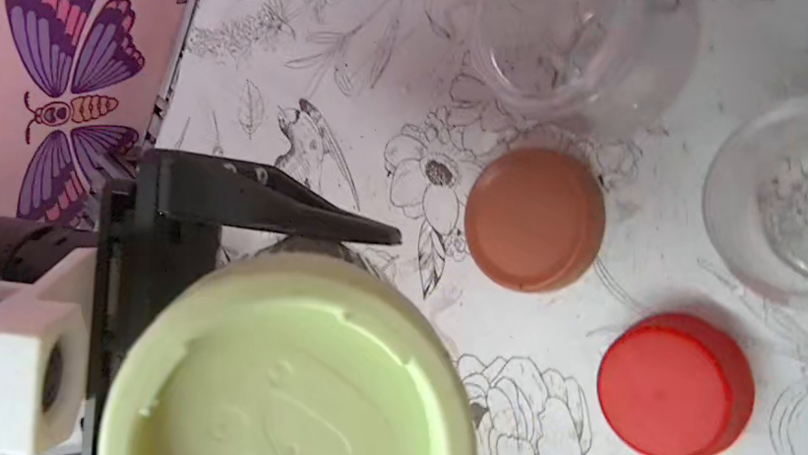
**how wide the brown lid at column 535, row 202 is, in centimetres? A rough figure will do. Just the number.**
8

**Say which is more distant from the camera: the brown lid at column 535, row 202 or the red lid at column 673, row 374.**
brown lid

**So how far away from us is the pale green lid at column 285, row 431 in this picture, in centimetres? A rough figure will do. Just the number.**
15

